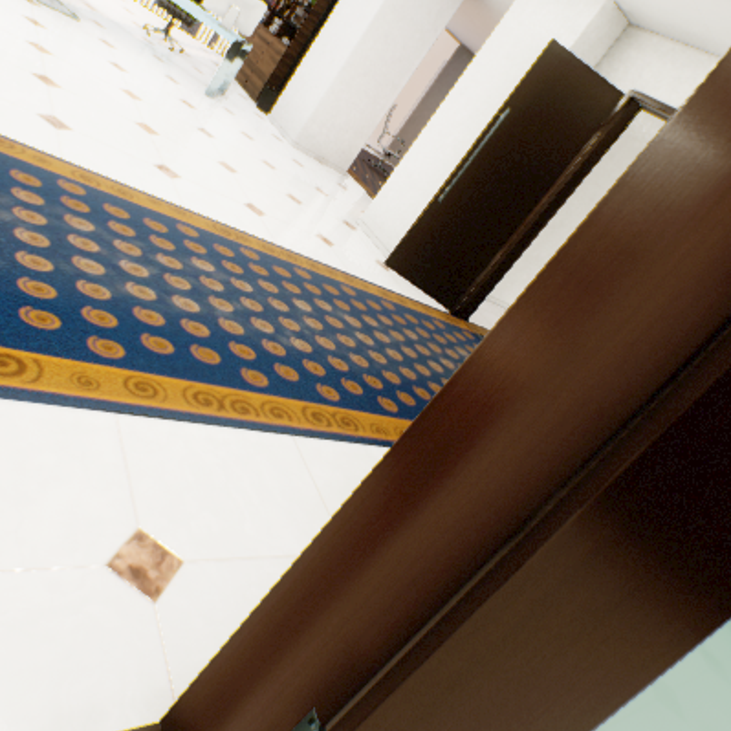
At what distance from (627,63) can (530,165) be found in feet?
3.91

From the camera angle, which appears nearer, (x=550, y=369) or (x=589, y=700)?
(x=550, y=369)

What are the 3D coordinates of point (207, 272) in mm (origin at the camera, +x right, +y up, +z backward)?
(-855, 519, -3137)

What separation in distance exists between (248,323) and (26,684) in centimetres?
191

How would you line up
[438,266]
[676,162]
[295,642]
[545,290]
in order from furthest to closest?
[438,266] → [295,642] → [545,290] → [676,162]

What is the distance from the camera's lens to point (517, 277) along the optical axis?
24.0 ft

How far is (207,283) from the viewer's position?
9.98 ft

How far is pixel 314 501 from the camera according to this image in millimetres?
2266

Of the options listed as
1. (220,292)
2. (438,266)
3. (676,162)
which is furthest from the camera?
(438,266)

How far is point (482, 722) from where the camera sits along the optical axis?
3.24 feet

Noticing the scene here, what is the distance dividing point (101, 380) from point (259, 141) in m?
5.19

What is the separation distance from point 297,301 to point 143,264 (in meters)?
1.04

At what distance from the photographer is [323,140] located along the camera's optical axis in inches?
302

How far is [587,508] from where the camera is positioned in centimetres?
79

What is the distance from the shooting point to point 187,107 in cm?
573

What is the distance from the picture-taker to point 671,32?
14.5ft

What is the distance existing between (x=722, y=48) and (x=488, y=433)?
473 cm

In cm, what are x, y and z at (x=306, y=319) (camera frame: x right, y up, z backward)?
(-35, 29, -346)

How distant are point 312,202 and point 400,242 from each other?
1049mm

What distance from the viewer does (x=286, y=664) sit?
1.14 meters

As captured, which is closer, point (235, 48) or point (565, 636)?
point (565, 636)

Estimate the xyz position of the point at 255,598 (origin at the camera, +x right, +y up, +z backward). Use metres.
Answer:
(-0.31, -0.65, -1.78)

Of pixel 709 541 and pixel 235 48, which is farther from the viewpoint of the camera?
pixel 235 48
